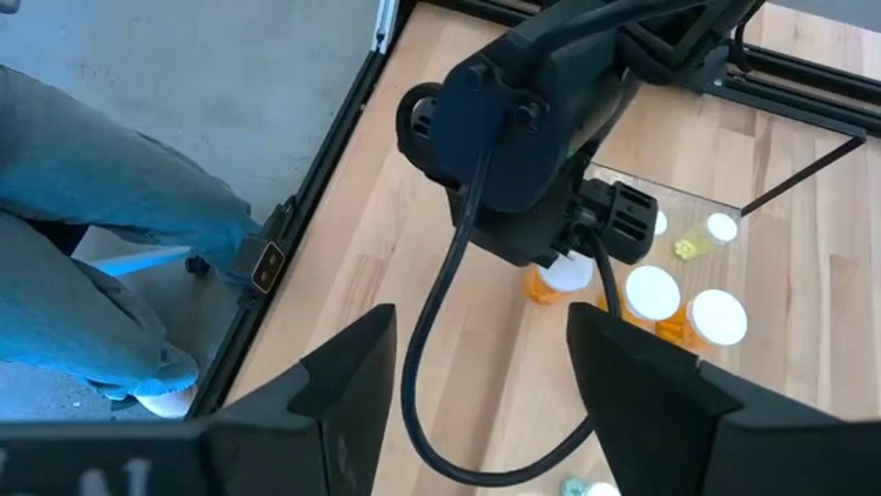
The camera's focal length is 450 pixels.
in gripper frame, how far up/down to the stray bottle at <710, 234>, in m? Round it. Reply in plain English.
The gripper's vertical error to the stray bottle at <710, 234>, expressed in its own frame, is 0.07 metres down.
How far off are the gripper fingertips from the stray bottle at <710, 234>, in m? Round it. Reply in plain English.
The straight-line distance between the gripper tips and the stray bottle at <710, 234> is 0.36 metres.
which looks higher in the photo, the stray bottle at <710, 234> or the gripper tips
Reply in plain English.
In the photo, the stray bottle at <710, 234> appears higher than the gripper tips.
